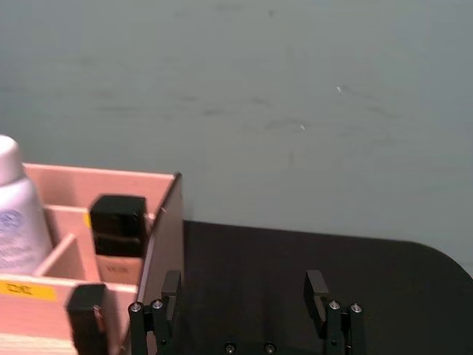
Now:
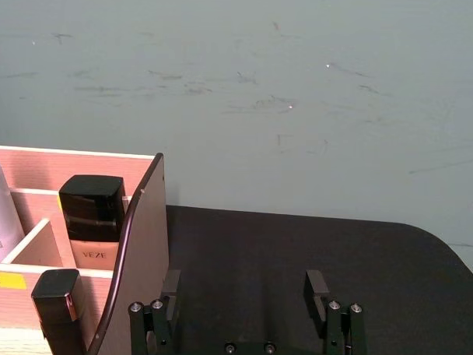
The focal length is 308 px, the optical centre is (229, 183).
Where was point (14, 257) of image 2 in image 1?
[43, 270]
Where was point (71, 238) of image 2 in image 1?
[97, 253]
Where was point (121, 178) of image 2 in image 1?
[144, 197]
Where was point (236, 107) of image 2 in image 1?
[250, 127]
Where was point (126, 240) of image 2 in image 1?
[148, 256]
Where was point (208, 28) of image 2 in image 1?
[223, 54]
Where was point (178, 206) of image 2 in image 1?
[193, 221]
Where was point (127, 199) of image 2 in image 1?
[149, 216]
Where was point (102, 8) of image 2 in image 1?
[125, 36]
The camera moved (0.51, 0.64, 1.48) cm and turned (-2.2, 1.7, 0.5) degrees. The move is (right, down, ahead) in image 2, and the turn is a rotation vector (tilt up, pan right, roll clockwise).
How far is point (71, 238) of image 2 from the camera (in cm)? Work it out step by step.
Same point in image 1: (97, 253)
Lens distortion: small
Without the rotation = (97, 253) rotated by (2.2, -1.7, -0.5) degrees = (88, 243)
Parallax in x = 88 − 71 = 17 px
Pixels from centre = 88 − 229 = -141 px
Depth = (focal length × move right − pixels from centre × move ahead) / parallax = (308 × 0.51 − (-141) × 1.48) / 17 = (157.08 − (-208.68)) / 17 = 365.76 / 17 = 21.5 cm
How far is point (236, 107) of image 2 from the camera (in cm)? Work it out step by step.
Same point in image 1: (250, 127)
Lens distortion: small
Without the rotation = (250, 127) rotated by (2.2, -1.7, -0.5) degrees = (240, 115)
Parallax in y = 115 − 107 = 8 px, too small to triangulate
Depth by eye ≈ 38.8 cm
